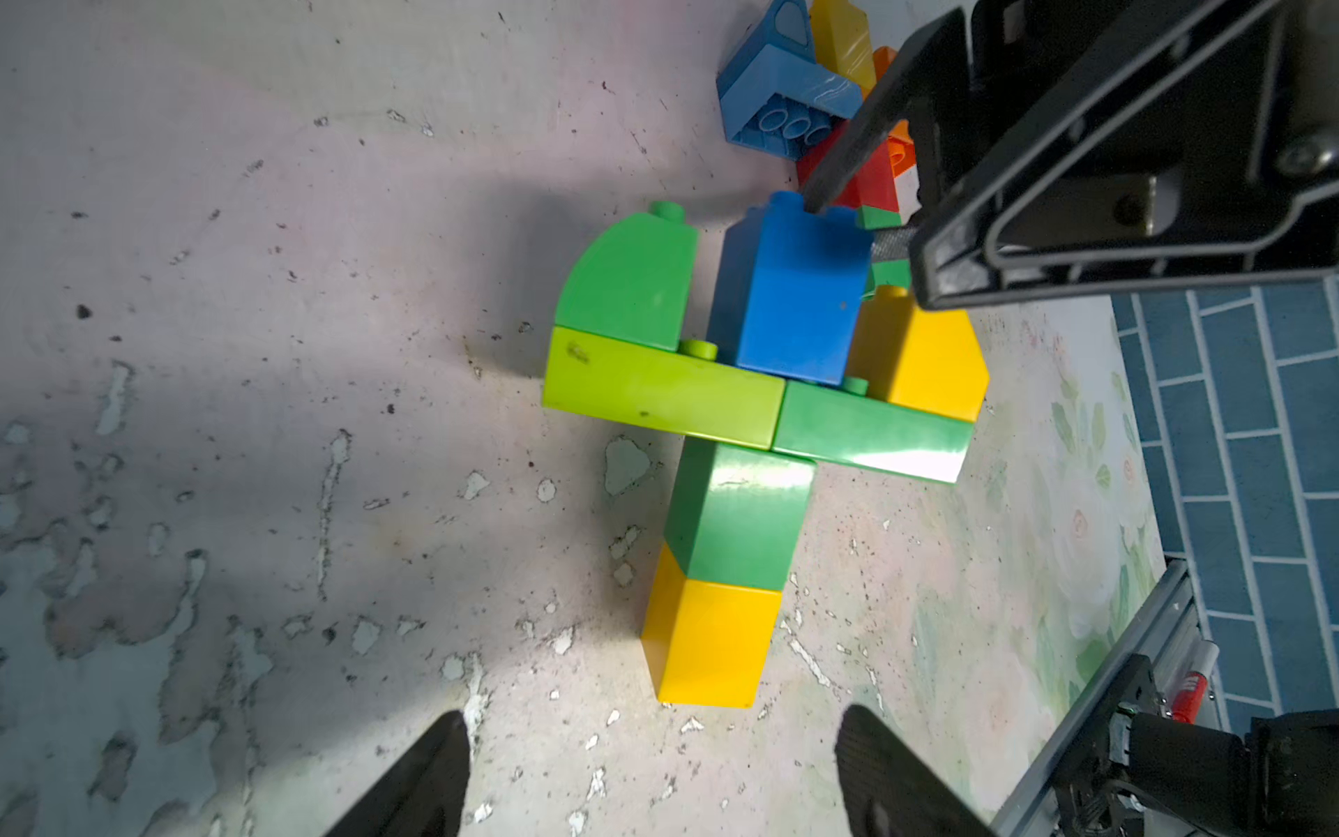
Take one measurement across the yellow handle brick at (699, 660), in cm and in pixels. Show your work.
Real size ~ 3.7 cm
Endpoints: (689, 704), (719, 584)
Size in pixels = sqrt((719 - 689)**2 + (704 - 584)**2) = 124 px
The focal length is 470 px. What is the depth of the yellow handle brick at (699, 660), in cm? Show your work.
Depth = focal length * real size / size in pixels = 470 * 3.7 / 124 = 14.0 cm
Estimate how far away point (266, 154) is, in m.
0.128
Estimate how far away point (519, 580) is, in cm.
15.0
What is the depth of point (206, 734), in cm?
11.0
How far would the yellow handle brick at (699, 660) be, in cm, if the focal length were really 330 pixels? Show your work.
Depth = focal length * real size / size in pixels = 330 * 3.7 / 124 = 9.8 cm
